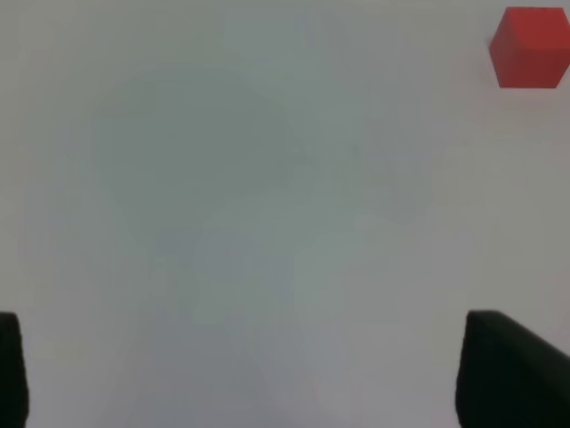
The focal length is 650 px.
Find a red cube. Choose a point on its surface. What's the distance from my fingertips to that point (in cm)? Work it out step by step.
Where the fingertips would meet: at (249, 332), depth: about 12.4 cm
Red cube: at (529, 46), depth: about 43.6 cm
Forward = object depth - fingertip depth = 43.6 - 12.4 = 31.2 cm
Right of the fingertips: about 19.4 cm
Down from the fingertips: about -11.4 cm
Total distance = sqrt(forward^2 + right^2 + down^2) = sqrt(31.2^2 + 19.4^2 + (-11.4)^2) = 38.5 cm
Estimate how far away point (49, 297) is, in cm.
36.7
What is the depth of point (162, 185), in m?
0.412
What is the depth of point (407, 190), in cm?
41.7
